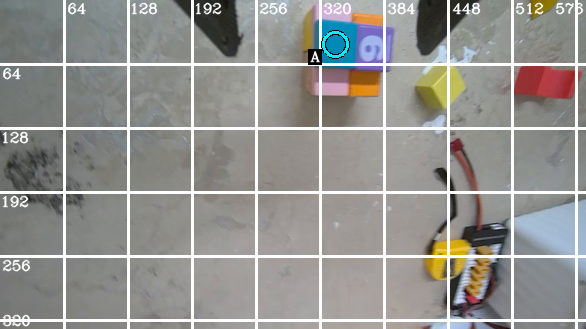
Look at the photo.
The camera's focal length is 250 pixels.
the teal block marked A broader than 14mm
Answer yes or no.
Yes
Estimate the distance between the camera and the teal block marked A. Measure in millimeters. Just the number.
181
